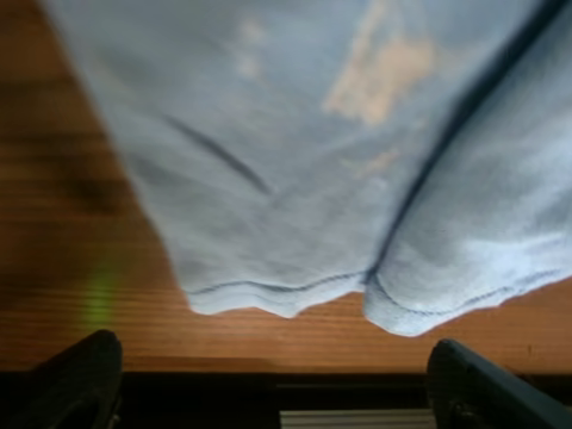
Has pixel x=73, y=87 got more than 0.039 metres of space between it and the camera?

yes

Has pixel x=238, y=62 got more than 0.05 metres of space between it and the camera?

yes

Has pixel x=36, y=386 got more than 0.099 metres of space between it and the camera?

no

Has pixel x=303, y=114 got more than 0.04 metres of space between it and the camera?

yes

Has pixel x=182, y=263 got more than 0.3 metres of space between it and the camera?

no

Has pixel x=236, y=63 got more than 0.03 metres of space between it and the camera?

yes

